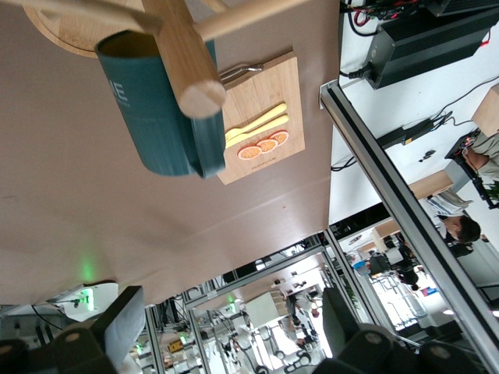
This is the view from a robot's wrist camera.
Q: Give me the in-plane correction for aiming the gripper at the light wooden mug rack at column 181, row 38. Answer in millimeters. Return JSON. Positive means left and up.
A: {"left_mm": 26, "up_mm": 140}
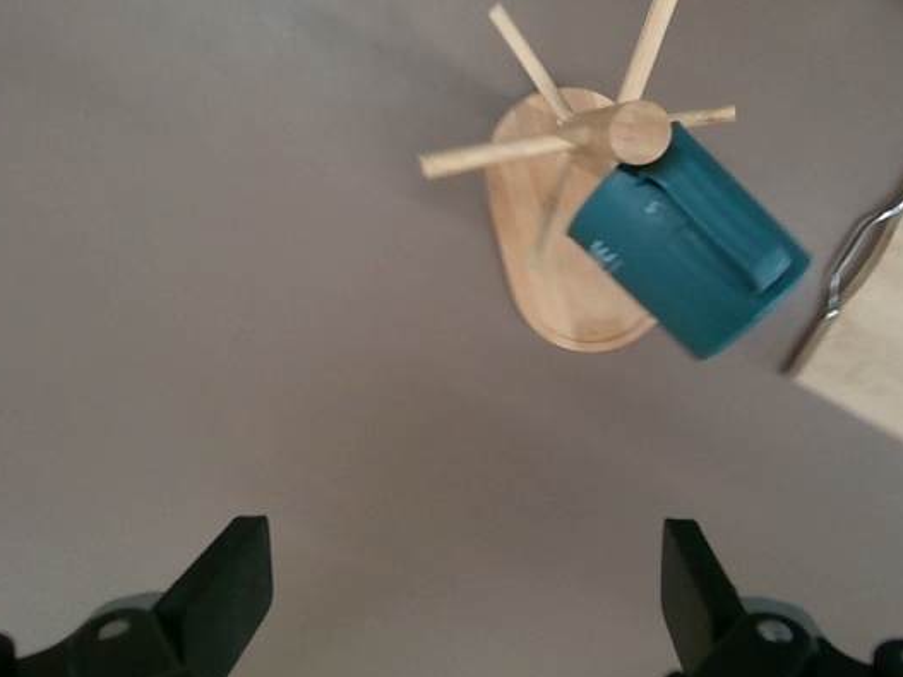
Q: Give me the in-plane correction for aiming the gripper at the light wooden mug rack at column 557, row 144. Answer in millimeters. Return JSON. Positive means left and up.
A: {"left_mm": -33, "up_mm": 123}
